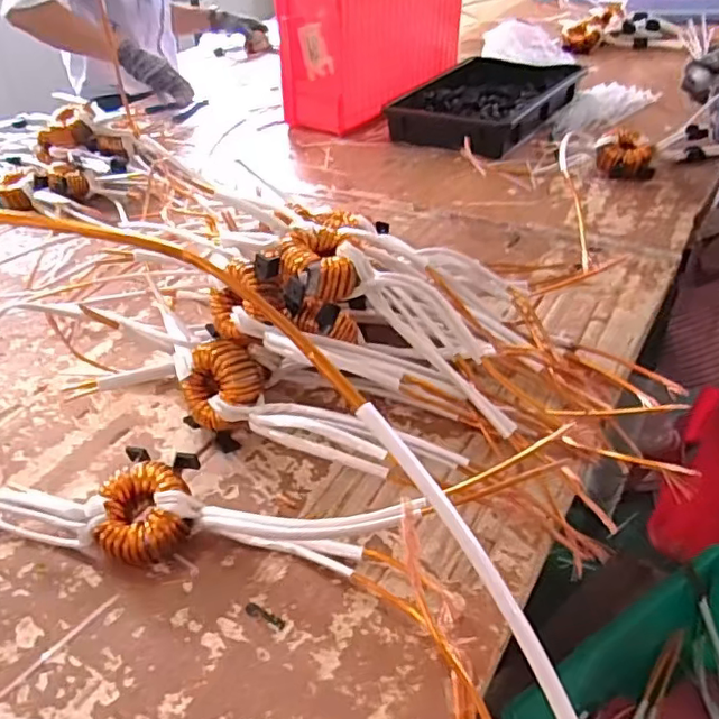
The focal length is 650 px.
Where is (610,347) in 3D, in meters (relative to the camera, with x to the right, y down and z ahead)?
(0.253, -0.012, 0.684)

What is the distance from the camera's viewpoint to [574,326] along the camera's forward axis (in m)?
0.72

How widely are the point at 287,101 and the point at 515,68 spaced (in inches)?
18.92

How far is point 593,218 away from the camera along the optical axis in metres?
0.91

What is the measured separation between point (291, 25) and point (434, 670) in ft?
3.46

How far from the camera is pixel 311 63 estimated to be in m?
1.15

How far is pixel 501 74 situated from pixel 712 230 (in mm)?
511

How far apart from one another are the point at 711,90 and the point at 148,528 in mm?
973

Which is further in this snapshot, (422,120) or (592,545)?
(422,120)

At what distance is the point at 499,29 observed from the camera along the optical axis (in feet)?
4.28

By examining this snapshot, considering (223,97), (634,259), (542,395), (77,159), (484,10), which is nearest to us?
(542,395)

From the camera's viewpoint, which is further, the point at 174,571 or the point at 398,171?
the point at 398,171

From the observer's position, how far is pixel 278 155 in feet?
3.79

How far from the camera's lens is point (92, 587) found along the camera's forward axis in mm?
484

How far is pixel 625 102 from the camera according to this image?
4.031 ft

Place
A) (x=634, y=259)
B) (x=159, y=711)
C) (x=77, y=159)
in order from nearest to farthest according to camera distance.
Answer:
1. (x=159, y=711)
2. (x=634, y=259)
3. (x=77, y=159)

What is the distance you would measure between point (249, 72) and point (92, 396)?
114.3 cm

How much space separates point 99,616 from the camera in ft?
1.52

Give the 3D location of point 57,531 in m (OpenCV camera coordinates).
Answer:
(-0.252, 0.143, 0.524)

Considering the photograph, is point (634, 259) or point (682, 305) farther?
point (682, 305)

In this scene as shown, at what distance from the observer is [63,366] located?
27.77 inches

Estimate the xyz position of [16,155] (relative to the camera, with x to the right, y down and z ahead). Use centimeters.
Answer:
(-58.2, -34.6, 107.6)

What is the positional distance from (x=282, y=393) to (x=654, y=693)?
0.71 meters
